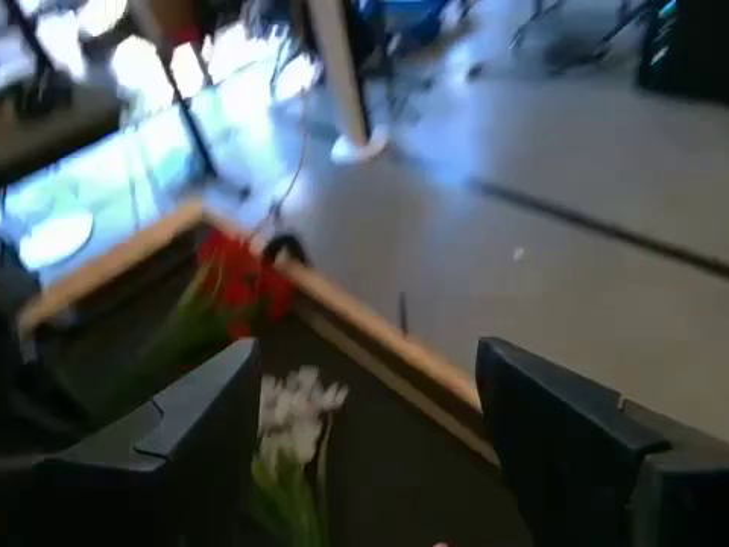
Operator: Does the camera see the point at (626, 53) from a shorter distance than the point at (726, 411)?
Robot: No.
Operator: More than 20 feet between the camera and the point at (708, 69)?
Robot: No.
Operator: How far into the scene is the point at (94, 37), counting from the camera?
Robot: 7.1 feet.
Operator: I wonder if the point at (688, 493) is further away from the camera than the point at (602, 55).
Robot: No.
